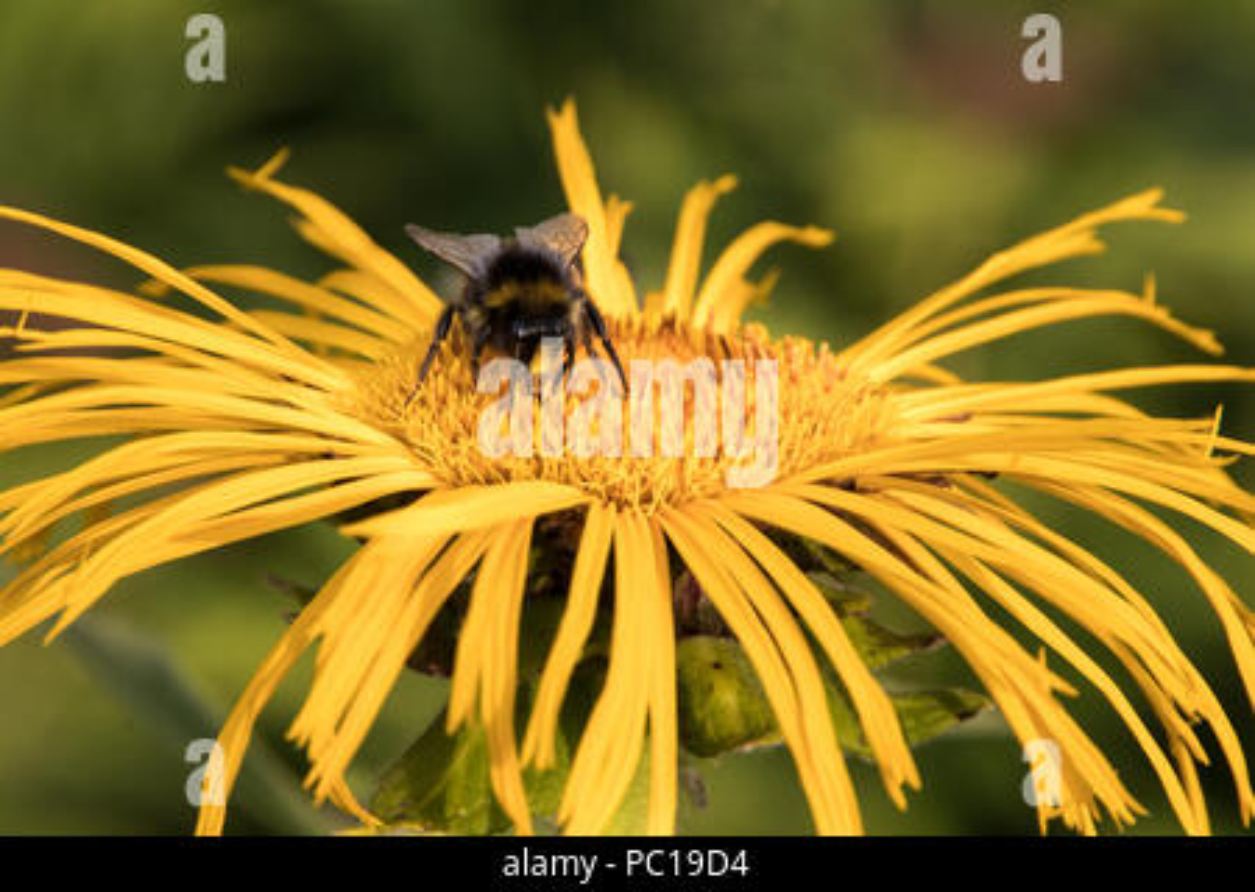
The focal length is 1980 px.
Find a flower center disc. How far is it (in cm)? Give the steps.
Pixel: (637, 433)
Edge pixels: (363, 416), (888, 411)
Size in the image = √((888 - 363)² + (416 - 411)²) = 525 px
Actual size ≈ 3.8 cm
Depth = focal length × actual size / size in the image = 1980 × 3.8 / 525 = 14.3 cm
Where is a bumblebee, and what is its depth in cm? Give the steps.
Pixel: (520, 291)
Edge pixels: (405, 229), (603, 319)
Size in the image = √((603 - 405)² + (319 - 229)²) = 217 px
Actual size ≈ 1.7 cm
Depth = focal length × actual size / size in the image = 1980 × 1.7 / 217 = 15.5 cm
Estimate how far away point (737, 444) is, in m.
0.142
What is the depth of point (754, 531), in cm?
13.0
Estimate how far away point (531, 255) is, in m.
0.154
